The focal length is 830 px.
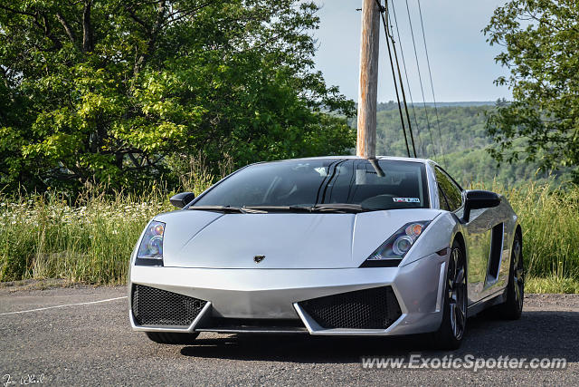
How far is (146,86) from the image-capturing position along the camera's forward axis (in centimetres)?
2841

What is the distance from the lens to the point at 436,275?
200 inches

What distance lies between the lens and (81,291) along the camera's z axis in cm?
1068

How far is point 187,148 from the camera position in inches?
1169

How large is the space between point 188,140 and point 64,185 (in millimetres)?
4860

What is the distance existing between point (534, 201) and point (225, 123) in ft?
61.6

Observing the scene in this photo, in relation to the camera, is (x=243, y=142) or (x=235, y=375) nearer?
(x=235, y=375)

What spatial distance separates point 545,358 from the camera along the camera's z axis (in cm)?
523

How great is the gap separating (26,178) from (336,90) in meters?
21.6

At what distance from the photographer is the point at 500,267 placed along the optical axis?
275 inches

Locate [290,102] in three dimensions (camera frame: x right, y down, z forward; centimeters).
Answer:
(5, -363, 3316)

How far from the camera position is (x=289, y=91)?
3338 cm

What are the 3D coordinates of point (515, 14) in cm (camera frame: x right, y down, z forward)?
(807, -637, 2950)

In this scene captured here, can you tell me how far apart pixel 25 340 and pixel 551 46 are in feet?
81.9

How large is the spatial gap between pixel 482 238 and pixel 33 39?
28.4m

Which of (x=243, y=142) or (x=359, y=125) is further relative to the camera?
(x=243, y=142)

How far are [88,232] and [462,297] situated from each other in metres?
8.49

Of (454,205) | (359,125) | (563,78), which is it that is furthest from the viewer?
(563,78)

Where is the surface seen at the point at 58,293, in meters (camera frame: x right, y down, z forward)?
(-2.93, 1.26, 10.47)

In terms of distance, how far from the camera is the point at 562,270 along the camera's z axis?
12039mm

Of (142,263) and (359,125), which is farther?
(359,125)

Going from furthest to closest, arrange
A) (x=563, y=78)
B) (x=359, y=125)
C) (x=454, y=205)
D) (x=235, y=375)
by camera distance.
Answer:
(x=563, y=78), (x=359, y=125), (x=454, y=205), (x=235, y=375)

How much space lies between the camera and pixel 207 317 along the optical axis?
4.96 meters
